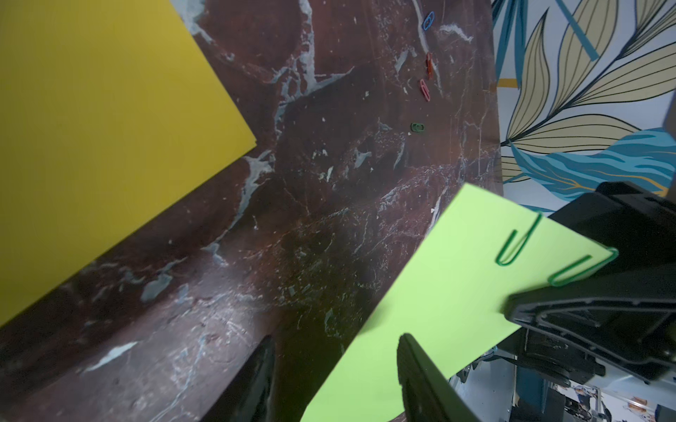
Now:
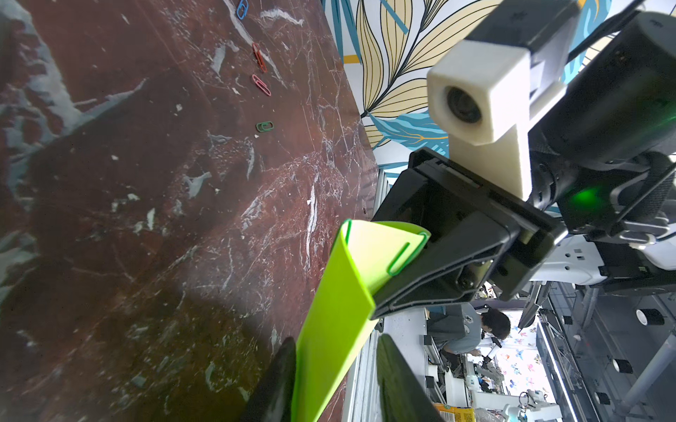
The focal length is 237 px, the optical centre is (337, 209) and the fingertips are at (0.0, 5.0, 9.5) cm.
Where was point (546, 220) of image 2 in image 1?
out of view
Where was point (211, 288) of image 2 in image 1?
[347, 248]
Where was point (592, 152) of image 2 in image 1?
out of view
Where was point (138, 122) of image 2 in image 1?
[341, 98]
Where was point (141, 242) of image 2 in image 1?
[320, 188]
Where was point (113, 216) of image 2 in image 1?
[311, 162]
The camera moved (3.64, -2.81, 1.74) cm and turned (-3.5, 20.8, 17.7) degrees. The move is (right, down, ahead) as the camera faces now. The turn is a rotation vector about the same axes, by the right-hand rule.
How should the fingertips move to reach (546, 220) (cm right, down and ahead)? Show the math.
Same point in image 1: out of view, so can't triangulate
Estimated depth ≈ 12.6 cm
Right of the camera = (x − centre x) × depth / focal length = (546 − 337) × 12.6 / 237 = 11.1 cm
Down from the camera = (y − centre y) × depth / focal length = (220 − 209) × 12.6 / 237 = 0.6 cm
Offset = (right, down, depth) − fingertips = (11.1, 0.6, 12.6) − (0.0, 5.0, 9.5) = (11.1, -4.4, 3.1) cm
Between the fingers? no
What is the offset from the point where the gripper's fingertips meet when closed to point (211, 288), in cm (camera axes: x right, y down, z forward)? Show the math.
Same point in image 1: (347, 248)
Lens distortion: small
With the camera's turn undone = (347, 248) rotated by (3.5, -20.8, -17.7) degrees = (270, 243)
Disparity in x = 270 − 211 = 59 px
Pixels from centre = 270 − 337 = -67 px
Depth = (focal length × move right − pixels from centre × move ahead) / disparity = (237 × 3.64 − (-67) × 1.74) / 59 = (862.68 − (-116.58)) / 59 = 979.26 / 59 = 16.6 cm
Right of the camera ≈ -8.8 cm
Down from the camera ≈ 5.2 cm
Offset = (right, down, depth) − fingertips = (-8.8, 5.2, 16.6) − (0.0, 5.0, 9.5) = (-8.8, 0.2, 7.1) cm
Between the fingers? no
